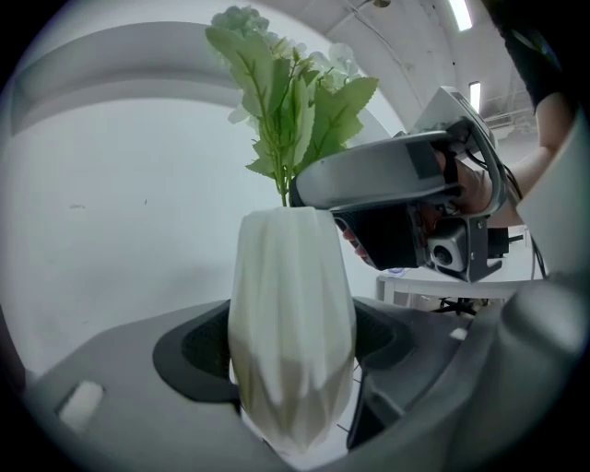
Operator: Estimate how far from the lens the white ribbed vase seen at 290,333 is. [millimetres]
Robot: 65mm
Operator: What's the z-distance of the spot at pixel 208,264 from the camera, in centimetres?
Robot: 23.9cm
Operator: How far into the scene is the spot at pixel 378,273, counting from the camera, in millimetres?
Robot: 608mm
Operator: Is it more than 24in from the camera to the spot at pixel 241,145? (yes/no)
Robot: no
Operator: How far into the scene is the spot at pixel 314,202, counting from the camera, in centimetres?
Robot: 6.7cm
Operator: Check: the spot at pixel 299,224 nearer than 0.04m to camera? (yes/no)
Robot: no
